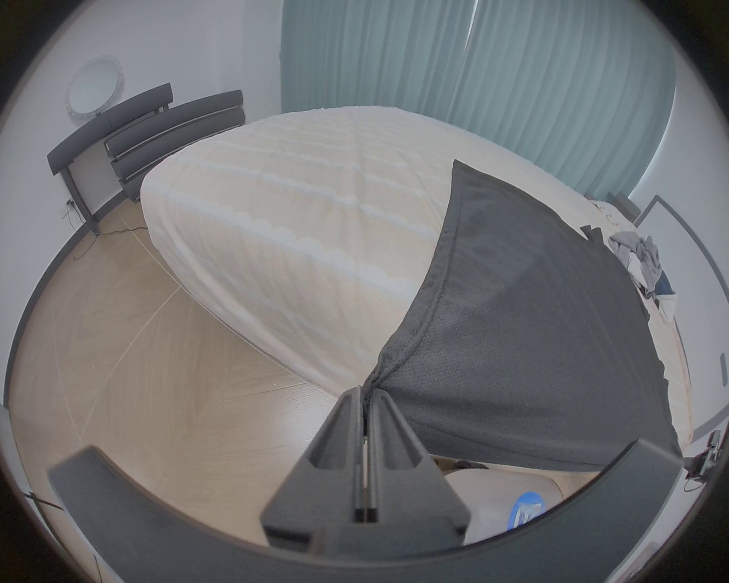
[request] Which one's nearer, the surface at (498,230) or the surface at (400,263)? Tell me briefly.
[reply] It's the surface at (400,263).
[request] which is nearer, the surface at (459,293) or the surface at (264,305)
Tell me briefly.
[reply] The surface at (459,293), it seems.
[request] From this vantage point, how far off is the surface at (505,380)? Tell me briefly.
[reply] Somewhere near 0.104 m.
